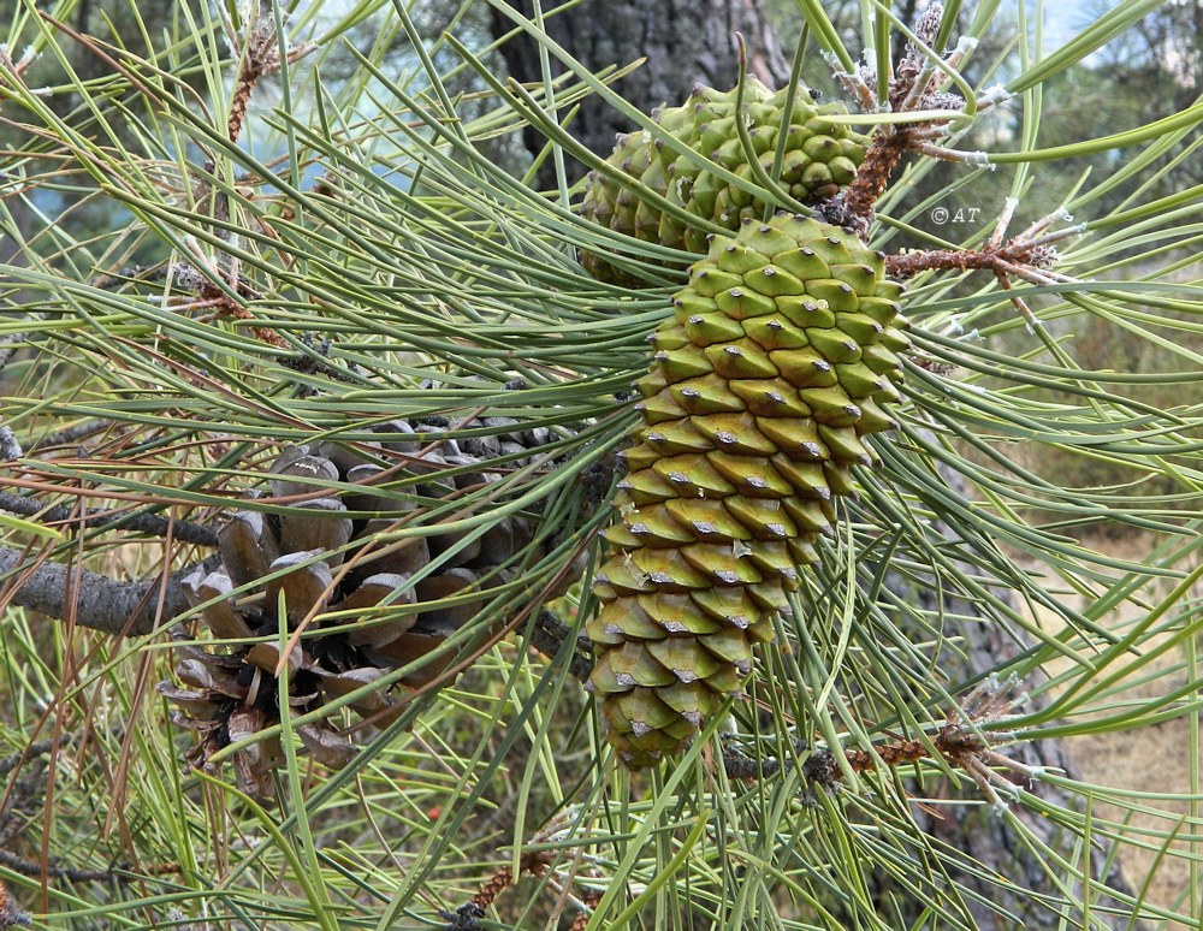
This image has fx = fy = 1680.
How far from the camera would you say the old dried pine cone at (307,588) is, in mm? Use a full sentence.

In this image, the depth of the old dried pine cone at (307,588) is roughly 468mm.

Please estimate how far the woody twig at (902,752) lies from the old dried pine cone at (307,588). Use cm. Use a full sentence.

A straight line from the woody twig at (902,752) to the old dried pine cone at (307,588) would be 19cm long.

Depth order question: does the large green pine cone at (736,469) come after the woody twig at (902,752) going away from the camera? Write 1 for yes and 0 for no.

0

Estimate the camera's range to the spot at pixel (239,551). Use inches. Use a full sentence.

The camera sees the spot at pixel (239,551) at a depth of 19in.

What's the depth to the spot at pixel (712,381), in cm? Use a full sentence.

Measured from the camera, the spot at pixel (712,381) is 43cm away.

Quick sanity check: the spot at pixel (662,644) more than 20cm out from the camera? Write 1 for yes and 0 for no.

1

